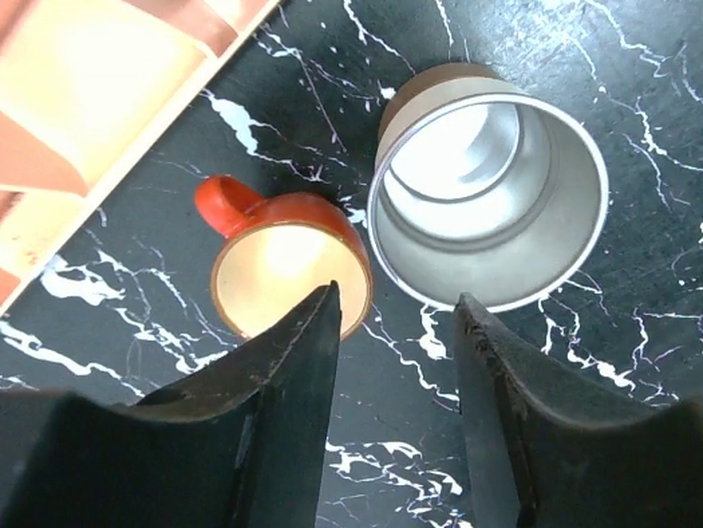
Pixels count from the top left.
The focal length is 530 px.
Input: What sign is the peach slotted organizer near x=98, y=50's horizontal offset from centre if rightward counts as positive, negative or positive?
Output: negative
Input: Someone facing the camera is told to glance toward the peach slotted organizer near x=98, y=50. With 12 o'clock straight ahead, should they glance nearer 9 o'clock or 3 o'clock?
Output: 3 o'clock
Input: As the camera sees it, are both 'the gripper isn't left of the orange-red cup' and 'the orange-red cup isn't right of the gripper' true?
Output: yes
